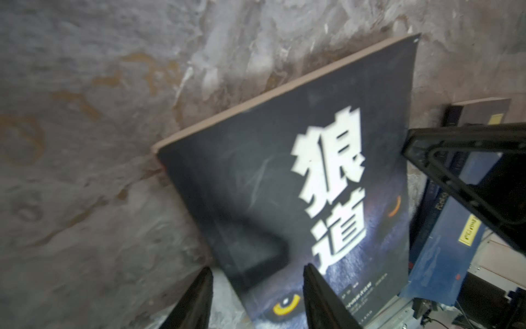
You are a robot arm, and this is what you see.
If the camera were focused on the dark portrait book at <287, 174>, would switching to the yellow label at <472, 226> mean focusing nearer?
no
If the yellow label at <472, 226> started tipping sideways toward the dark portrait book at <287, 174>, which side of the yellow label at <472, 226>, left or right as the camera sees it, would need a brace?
left
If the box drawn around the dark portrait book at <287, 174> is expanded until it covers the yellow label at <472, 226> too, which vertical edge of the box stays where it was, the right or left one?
left
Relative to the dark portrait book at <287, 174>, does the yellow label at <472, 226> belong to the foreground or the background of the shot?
the background
